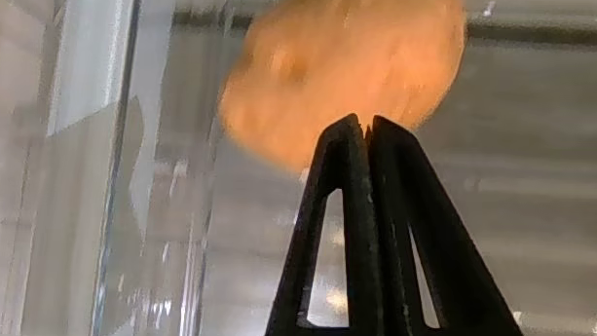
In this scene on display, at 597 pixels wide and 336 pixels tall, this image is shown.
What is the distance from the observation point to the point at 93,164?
201 millimetres

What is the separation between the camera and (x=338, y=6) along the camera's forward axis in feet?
0.611

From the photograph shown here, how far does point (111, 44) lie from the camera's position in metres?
0.209

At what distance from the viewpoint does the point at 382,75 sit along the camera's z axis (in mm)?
185

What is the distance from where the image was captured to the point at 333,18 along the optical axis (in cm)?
18.5

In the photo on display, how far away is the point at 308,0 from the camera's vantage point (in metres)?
0.191

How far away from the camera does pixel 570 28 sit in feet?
0.948

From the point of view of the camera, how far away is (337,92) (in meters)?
0.185
